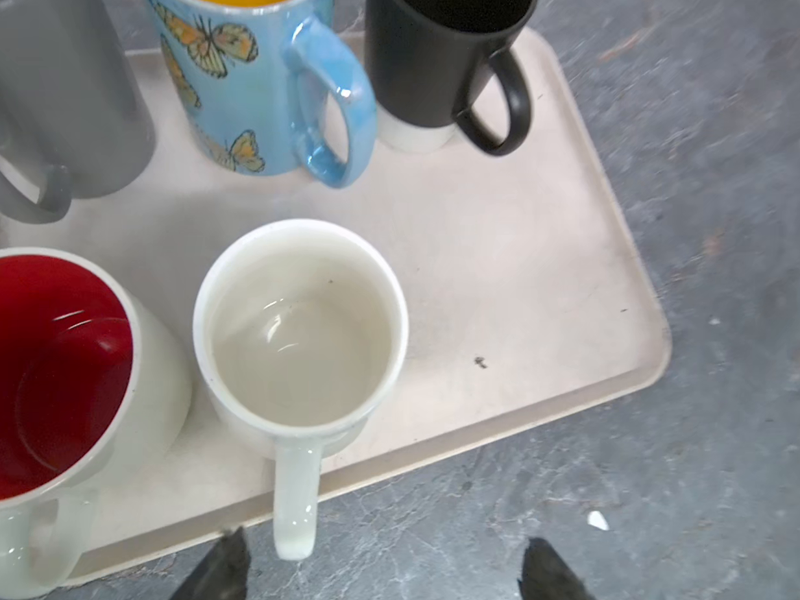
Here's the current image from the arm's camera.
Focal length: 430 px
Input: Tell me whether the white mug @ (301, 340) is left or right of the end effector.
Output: left
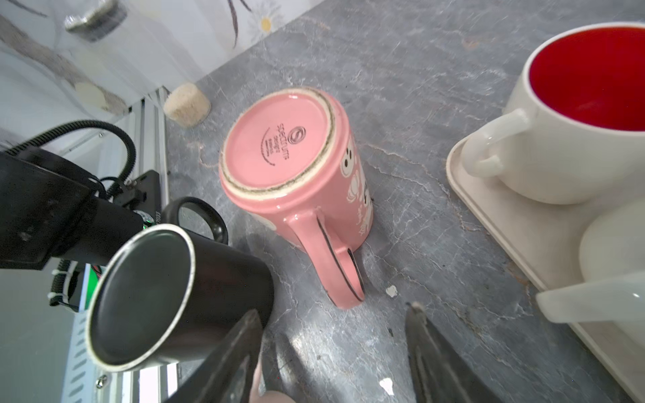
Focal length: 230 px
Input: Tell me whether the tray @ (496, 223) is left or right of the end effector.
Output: right
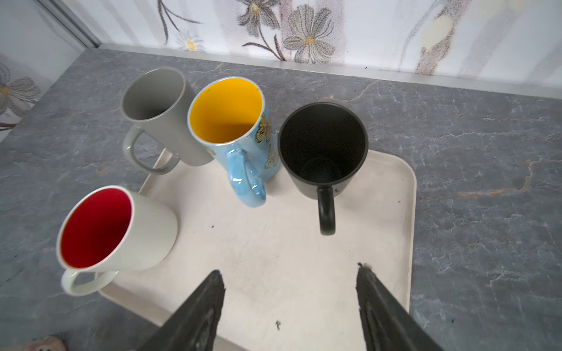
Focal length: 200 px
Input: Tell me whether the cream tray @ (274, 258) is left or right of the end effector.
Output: left
